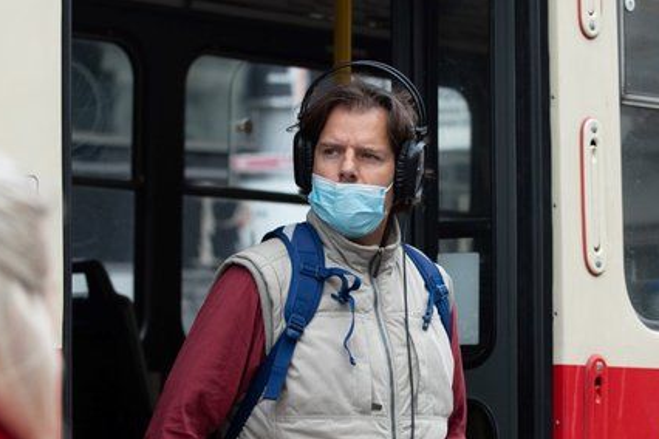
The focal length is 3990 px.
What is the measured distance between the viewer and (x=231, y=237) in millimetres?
13077

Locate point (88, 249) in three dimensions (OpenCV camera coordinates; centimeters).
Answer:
(-75, 9, 1256)

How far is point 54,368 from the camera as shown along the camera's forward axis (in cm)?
351

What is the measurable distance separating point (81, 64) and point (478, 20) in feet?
12.0

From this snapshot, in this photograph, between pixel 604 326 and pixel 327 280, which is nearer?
pixel 327 280

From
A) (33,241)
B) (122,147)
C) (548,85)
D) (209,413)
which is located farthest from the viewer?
(122,147)

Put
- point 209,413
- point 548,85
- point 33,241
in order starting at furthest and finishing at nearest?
1. point 548,85
2. point 209,413
3. point 33,241

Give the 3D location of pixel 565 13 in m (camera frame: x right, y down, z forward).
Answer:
(0.50, -0.44, 8.43)

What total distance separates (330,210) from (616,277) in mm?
1682

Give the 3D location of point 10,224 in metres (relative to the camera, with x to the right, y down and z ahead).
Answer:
(-0.27, 0.00, 3.41)

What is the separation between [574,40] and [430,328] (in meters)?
1.43

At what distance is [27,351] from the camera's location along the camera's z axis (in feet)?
11.2

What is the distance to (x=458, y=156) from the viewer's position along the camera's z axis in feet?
30.3

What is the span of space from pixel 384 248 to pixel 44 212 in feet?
11.8

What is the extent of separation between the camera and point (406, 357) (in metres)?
6.99

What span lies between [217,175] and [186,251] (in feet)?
0.89

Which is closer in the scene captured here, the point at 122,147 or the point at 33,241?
the point at 33,241

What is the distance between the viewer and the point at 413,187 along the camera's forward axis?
7.18 metres

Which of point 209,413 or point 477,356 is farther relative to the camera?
point 477,356

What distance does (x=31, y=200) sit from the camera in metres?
3.47

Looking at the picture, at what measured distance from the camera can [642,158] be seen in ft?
28.8

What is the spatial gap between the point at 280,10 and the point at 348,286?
6.16 metres

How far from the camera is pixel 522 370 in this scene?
27.2 feet
